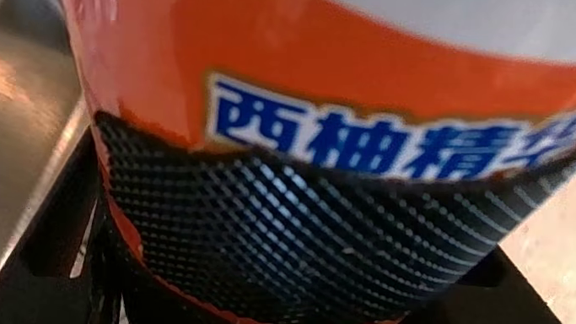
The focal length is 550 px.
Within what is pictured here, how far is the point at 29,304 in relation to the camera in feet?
0.25

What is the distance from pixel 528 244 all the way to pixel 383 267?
354 mm

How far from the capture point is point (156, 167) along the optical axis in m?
0.06

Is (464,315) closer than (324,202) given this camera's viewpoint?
No

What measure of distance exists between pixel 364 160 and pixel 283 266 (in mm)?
19

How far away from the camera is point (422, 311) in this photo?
9.1cm

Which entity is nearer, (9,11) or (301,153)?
(301,153)

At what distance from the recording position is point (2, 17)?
1.533 feet

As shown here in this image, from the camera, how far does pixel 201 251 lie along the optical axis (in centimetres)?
6.9

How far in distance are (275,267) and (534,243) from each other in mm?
363

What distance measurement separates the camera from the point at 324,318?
7.8 cm

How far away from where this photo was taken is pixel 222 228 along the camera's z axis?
66 mm

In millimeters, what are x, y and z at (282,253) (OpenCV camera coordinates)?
(-1, 11, 67)

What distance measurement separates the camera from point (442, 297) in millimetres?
88

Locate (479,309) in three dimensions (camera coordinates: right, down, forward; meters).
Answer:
(0.028, 0.022, 0.087)

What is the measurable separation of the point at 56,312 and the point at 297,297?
0.04m

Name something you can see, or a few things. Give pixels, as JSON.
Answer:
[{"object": "orange bottle", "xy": [326, 1]}]
